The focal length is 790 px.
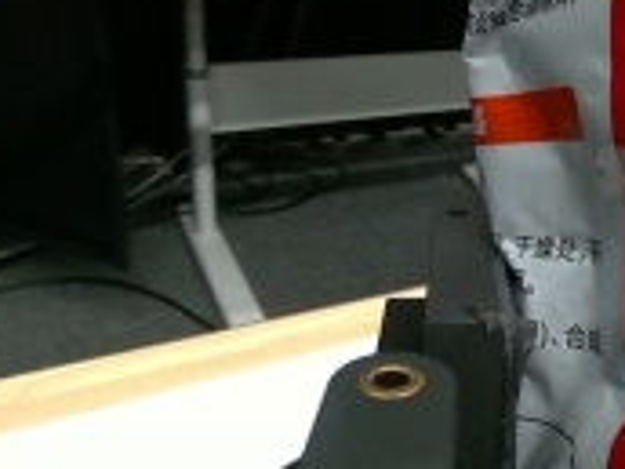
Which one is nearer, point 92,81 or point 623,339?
point 623,339

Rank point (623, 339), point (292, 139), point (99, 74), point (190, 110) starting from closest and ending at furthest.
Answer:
point (623, 339), point (99, 74), point (190, 110), point (292, 139)

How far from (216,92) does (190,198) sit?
0.981 ft

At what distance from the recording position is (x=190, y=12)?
5.080 feet

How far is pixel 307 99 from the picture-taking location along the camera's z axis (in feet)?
5.776

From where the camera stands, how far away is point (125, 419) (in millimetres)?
405

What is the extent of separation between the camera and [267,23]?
5.897 feet

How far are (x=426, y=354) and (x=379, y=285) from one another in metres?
1.628

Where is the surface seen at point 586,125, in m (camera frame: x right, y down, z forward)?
(0.027, -0.011, 0.074)

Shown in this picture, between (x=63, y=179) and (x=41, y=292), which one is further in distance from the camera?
(x=41, y=292)

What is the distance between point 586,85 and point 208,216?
1.722 metres

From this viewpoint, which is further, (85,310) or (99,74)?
(85,310)

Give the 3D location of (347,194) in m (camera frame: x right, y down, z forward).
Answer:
(0.094, -0.102, 2.022)

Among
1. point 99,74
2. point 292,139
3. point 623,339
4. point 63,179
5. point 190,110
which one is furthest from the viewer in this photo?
point 292,139

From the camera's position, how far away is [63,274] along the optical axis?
67.08 inches

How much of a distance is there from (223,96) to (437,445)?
5.475ft

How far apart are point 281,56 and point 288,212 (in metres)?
0.368

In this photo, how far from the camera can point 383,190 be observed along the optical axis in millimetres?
2050

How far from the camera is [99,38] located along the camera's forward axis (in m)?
1.333

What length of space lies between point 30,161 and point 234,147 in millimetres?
683

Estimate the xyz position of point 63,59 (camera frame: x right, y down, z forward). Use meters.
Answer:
(-0.390, -0.284, 1.381)

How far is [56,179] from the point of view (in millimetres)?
1516

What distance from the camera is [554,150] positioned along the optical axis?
0.078 m
